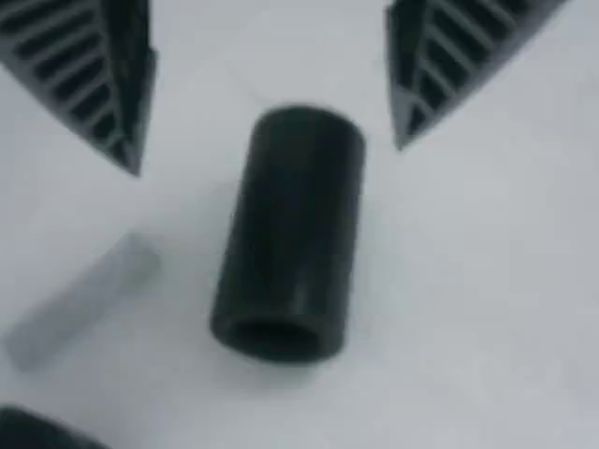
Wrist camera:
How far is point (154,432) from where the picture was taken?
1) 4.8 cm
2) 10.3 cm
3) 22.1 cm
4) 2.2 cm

3) 22.1 cm

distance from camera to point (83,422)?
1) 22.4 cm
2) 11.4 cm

1) 22.4 cm

